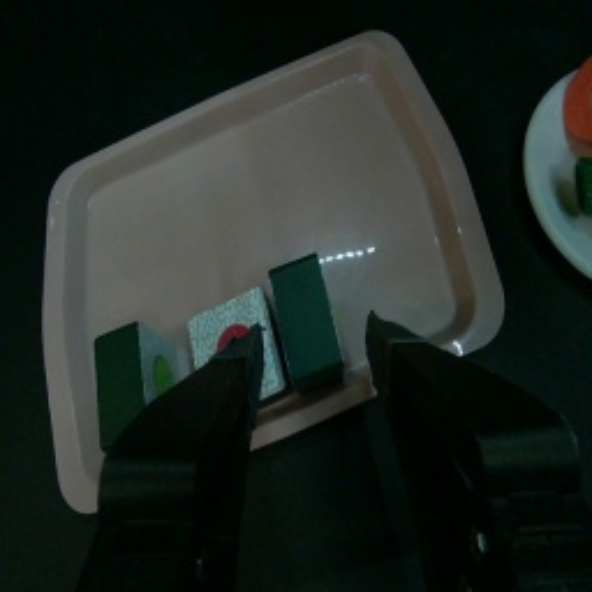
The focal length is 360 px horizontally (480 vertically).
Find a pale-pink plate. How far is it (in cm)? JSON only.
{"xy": [209, 211], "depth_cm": 21.6}
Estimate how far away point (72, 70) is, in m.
0.27
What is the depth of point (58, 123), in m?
0.26
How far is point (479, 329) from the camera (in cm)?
17.3
